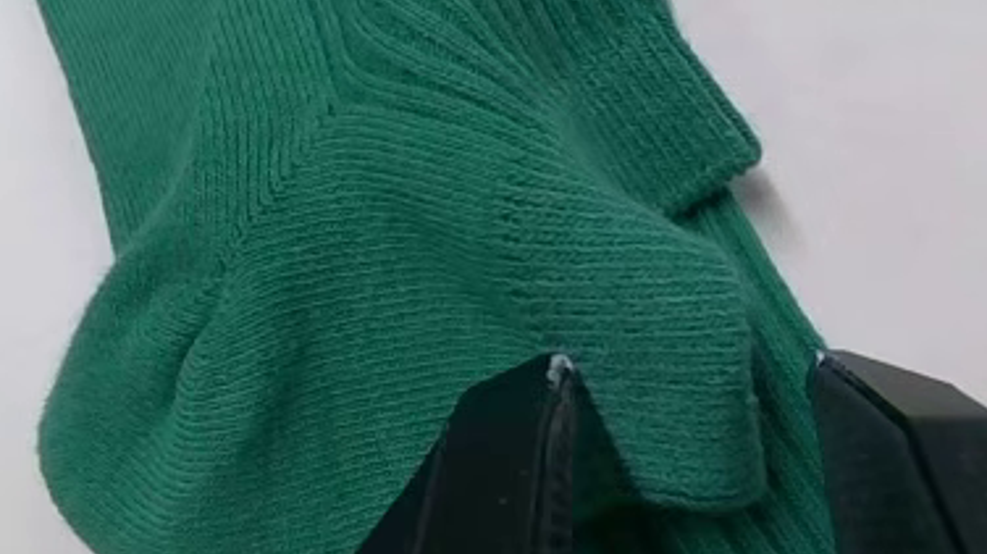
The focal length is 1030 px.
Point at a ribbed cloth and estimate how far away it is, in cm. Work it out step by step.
Location: (418, 148)
Edges: (83, 321), (759, 247)
Span in the image = √((759 - 83)² + (321 - 247)²) = 680 px
Actual span ≈ 7.7 cm
Distance from the camera = focal length · actual span / span in the image = 1030 · 7.7 / 680 = 11.7 cm
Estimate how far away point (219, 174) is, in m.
0.117
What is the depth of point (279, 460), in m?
0.107
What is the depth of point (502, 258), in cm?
10.5
